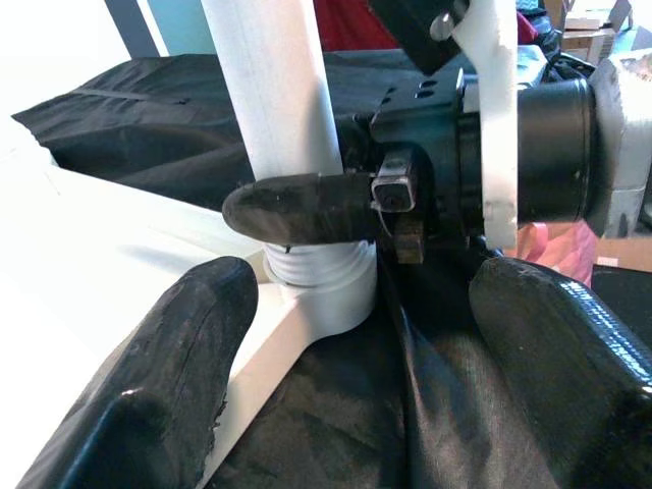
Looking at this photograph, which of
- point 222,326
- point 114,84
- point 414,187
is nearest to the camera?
point 222,326

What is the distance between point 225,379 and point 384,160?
7.5 centimetres

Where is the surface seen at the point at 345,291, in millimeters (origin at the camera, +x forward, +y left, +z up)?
(162, -7, -17)

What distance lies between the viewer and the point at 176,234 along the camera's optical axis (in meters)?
0.230

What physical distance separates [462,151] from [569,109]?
0.031m

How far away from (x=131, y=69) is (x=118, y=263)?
407 millimetres

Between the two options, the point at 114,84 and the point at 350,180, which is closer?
the point at 350,180

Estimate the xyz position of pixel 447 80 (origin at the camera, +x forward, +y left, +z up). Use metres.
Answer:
(0.126, -0.037, 0.053)

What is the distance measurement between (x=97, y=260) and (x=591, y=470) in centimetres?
25.4

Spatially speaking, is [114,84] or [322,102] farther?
[114,84]

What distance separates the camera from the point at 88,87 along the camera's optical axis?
1.625 ft

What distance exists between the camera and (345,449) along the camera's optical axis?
5.46 inches

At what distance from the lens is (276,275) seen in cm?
16.3

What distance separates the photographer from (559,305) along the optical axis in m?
0.069

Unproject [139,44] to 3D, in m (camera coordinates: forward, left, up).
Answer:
(0.669, 0.322, 0.347)

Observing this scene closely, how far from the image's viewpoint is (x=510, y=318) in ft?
0.270

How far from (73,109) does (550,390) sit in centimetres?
52.2

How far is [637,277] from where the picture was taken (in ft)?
2.899

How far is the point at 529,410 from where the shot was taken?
0.250 feet

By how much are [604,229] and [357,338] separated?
0.101 m

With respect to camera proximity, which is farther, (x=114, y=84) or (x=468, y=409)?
(x=114, y=84)

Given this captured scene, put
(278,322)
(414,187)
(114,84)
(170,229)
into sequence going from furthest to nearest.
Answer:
1. (114,84)
2. (170,229)
3. (278,322)
4. (414,187)

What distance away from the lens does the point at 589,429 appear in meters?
0.061
